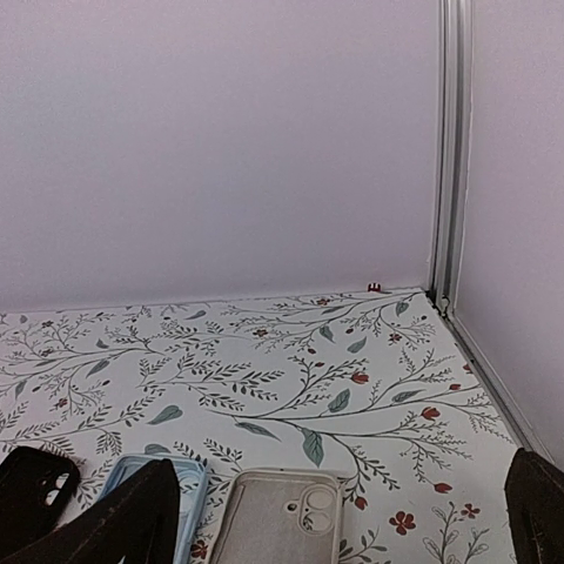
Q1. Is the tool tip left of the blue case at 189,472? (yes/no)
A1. no

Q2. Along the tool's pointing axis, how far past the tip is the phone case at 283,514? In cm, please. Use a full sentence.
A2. For the fingertips to be even with the phone case at 283,514, the arm must advance 7.8 centimetres.

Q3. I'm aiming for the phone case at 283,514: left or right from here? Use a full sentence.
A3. To center on the phone case at 283,514, the arm must translate left.

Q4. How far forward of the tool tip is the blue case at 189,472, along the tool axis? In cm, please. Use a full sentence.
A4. To be level with the blue case at 189,472, the gripper must still advance 10.6 centimetres.

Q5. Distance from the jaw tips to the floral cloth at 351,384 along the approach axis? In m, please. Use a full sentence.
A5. Measured along the approach axis, the fingertips are short of the floral cloth at 351,384 by 0.211 metres.

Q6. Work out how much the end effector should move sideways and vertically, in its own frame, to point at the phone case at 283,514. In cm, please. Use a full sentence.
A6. The in-plane displacement from the gripper axis to the phone case at 283,514 amounts to 3.5 centimetres left and 14.4 centimetres down.

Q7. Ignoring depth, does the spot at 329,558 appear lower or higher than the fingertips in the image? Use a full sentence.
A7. The spot at 329,558 is lower in the image.

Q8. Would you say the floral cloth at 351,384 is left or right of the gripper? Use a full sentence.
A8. With the gripper as reference, the floral cloth at 351,384 sits to the right.

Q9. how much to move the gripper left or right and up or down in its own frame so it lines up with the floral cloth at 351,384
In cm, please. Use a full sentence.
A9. The alignment correction needed for the floral cloth at 351,384 in the gripper's own frame is 1.3 centimetres right and 14.3 centimetres down.

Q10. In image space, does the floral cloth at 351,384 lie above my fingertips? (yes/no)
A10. Yes.

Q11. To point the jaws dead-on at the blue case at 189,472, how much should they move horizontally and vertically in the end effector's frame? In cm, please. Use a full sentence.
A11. Aligning the claw with the blue case at 189,472 in the end effector's frame takes 10.6 centimetres left and 14.4 centimetres down.

